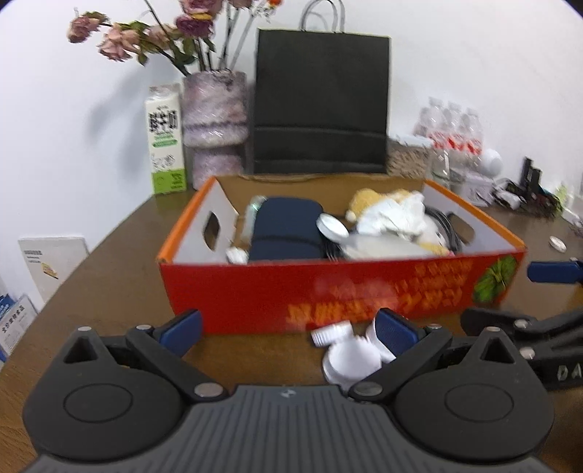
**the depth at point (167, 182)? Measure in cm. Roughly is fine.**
About 52 cm.

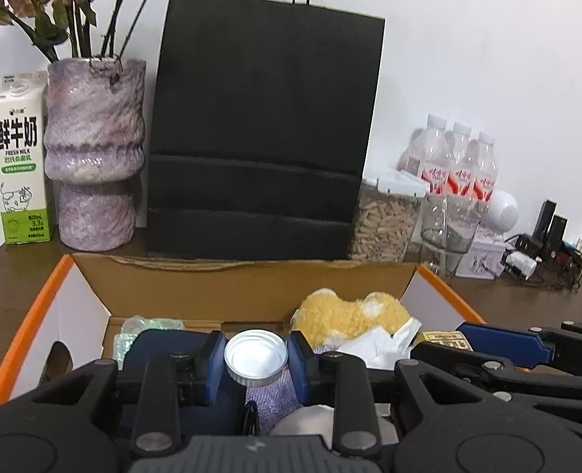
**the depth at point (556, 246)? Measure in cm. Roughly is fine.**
About 65 cm.

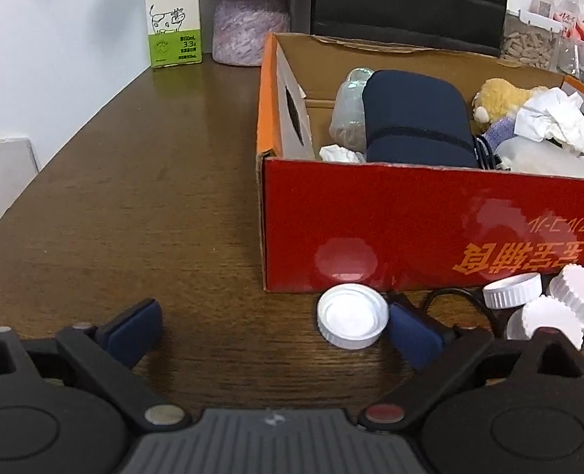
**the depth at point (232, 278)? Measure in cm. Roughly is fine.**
About 18 cm.

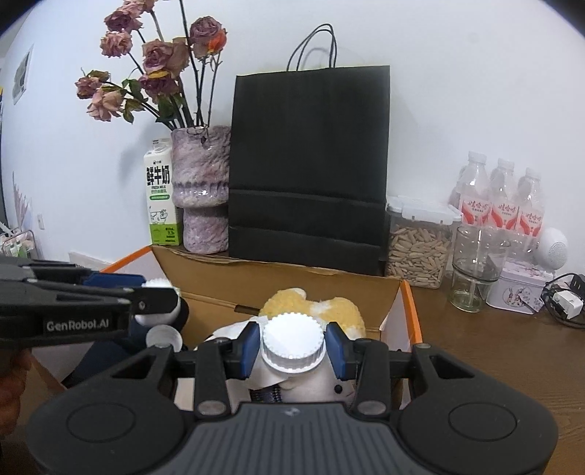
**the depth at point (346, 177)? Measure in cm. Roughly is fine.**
About 37 cm.

